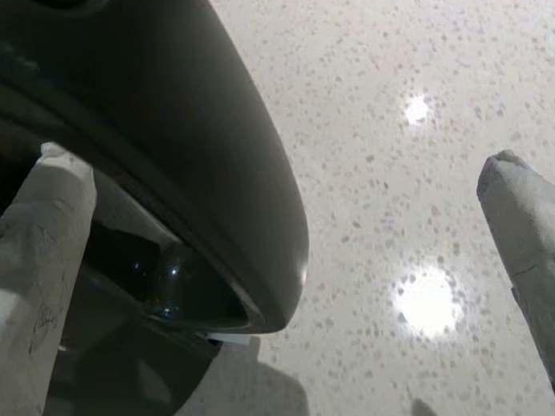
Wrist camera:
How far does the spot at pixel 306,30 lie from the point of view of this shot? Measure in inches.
Close to 12.9 inches.
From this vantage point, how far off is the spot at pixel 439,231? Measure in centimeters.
I'd estimate 25.1 centimeters.
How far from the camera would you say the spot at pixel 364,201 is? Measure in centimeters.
Estimated at 26.7 centimeters.
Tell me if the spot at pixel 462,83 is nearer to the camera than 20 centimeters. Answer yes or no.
No.
